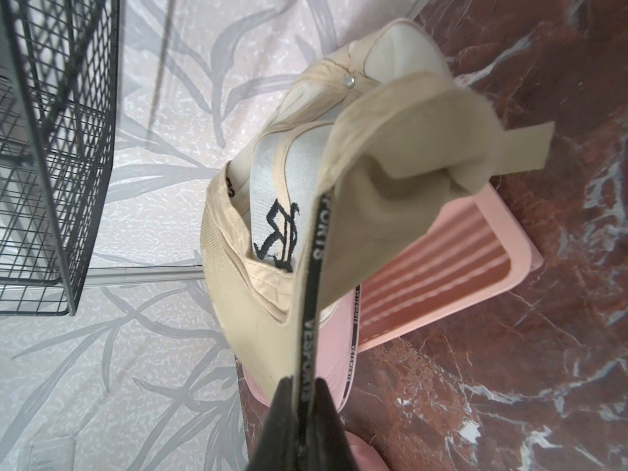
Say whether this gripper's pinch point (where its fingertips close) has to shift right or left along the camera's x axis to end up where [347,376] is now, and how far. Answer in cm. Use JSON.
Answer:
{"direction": "right", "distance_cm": 3.0}

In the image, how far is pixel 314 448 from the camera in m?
0.065

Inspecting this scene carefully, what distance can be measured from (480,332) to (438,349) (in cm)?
4.3

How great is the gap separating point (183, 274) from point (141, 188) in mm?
346

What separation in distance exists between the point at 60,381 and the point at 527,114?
2.772 feet

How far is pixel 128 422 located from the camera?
1.815 feet

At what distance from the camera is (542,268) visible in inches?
8.19

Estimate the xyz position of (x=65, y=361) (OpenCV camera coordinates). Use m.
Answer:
(-0.534, 0.252, 0.536)

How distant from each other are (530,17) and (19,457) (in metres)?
0.917

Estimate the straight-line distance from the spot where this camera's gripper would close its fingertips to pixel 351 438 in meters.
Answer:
0.311

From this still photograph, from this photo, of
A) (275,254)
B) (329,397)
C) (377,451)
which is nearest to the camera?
(329,397)

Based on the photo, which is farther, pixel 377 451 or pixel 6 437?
pixel 6 437

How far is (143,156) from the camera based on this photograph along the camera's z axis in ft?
1.276

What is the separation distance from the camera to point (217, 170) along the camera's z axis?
459 mm

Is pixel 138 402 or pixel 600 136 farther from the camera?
pixel 138 402

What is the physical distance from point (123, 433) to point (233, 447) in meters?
0.249

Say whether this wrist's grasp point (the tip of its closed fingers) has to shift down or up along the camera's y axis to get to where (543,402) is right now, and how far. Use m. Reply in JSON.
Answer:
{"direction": "down", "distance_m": 0.065}

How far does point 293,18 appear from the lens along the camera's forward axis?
0.969 ft

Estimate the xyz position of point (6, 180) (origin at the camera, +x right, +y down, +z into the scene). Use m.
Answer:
(-0.388, -0.065, 0.312)

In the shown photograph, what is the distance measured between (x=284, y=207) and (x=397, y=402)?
0.853 feet

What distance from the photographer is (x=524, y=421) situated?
21.3 cm

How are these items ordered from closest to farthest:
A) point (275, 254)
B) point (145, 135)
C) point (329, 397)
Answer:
point (329, 397) → point (275, 254) → point (145, 135)

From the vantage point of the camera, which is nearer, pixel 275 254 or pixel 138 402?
pixel 275 254

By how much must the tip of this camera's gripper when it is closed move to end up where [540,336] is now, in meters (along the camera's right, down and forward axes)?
(0.174, 0.020, 0.113)

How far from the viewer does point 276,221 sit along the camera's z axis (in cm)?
16.7

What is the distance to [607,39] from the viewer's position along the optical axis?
7.36 inches

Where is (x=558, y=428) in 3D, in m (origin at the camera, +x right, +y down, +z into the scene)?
(0.175, 0.129, 0.198)
